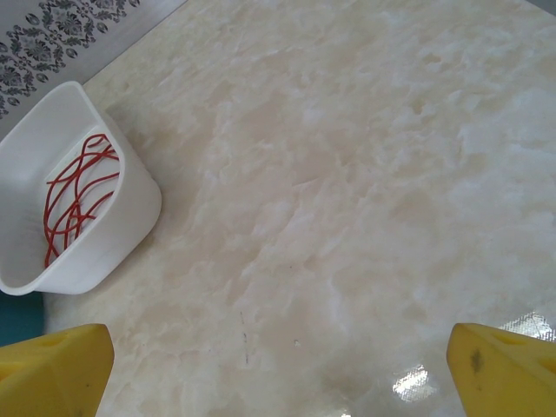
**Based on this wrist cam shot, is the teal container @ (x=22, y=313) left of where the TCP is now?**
Yes

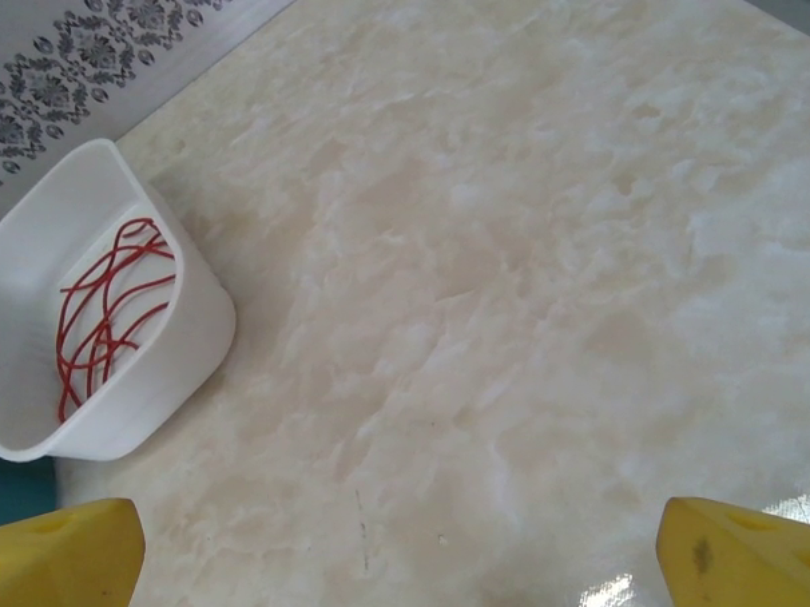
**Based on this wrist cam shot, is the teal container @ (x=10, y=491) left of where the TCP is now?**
Yes

